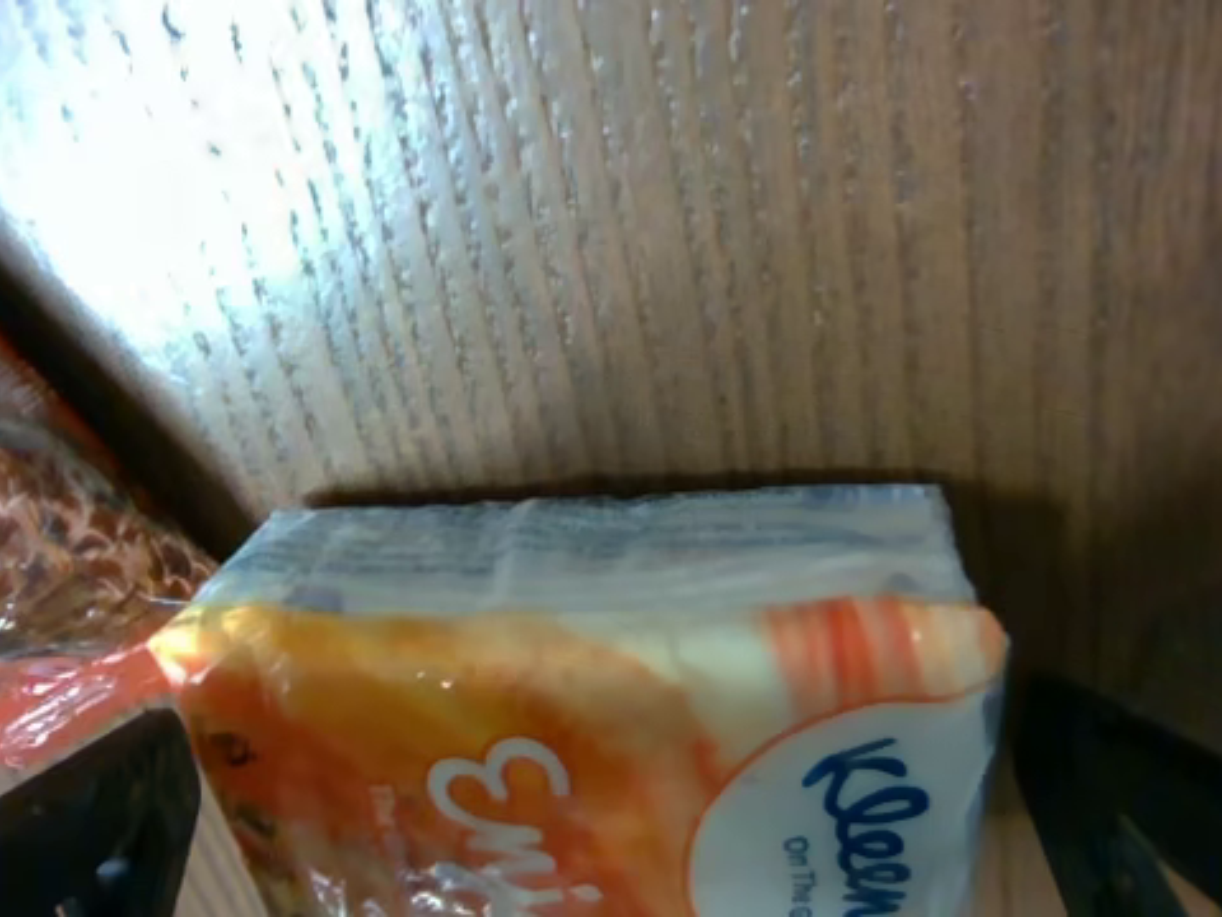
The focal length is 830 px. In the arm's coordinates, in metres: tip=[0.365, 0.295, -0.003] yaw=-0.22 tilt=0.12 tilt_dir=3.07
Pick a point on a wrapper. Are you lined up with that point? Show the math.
Wrapper: at (551, 709)
Going straight down, the gripper lands at: (589, 758)
Error right in the picture ~ -0.001 m
Error up in the picture ~ 0.023 m
Picture right, in the arm's axes = (cos(yaw), sin(yaw)) = (cos(-0.22), sin(-0.22)) = (0.976, -0.218)
Picture up, in the arm's axes = (-sin(yaw), cos(yaw)) = (0.218, 0.976)
Move = error right * picture right + error up * picture up = -0.001 * (0.976, -0.218) + 0.023 * (0.218, 0.976) = (0.004, 0.023) m
Goal = tip + move = (0.365, 0.295) + (0.004, 0.023) = (0.369, 0.318) m
Distance to move = sqrt(0.004**2 + 0.023**2) = 0.023 m
Lined up (within 0.02 m)? 0.023 >= 0.02, so no
